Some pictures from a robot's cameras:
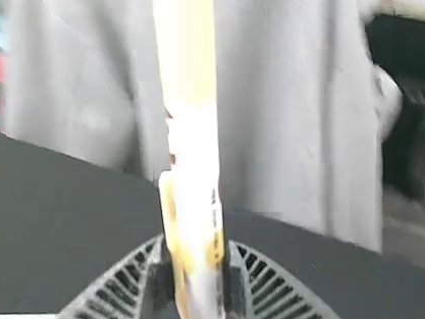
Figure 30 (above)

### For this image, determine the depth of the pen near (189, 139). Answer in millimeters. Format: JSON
{"answer_mm": 111}

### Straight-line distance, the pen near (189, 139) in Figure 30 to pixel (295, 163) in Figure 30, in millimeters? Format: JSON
{"answer_mm": 578}

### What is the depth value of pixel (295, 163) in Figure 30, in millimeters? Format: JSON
{"answer_mm": 674}

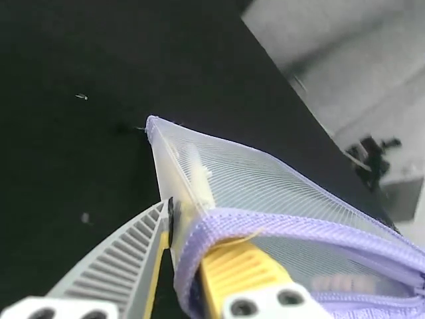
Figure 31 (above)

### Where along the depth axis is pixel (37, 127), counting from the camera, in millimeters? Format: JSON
{"answer_mm": 254}

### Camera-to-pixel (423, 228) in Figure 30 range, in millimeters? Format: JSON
{"answer_mm": 1602}

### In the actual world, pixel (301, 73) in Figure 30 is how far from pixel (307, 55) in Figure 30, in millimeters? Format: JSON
{"answer_mm": 24}

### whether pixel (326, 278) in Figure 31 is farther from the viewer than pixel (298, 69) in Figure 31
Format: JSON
{"answer": false}

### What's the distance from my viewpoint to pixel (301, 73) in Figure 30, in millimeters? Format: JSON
{"answer_mm": 609}

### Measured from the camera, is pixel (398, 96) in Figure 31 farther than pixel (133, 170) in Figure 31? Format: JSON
{"answer": true}

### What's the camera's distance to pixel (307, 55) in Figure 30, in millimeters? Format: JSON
{"answer_mm": 596}

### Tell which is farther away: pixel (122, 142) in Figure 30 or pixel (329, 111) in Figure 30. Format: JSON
{"answer": "pixel (122, 142) in Figure 30"}

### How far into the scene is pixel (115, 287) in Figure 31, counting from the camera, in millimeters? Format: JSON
{"answer_mm": 86}

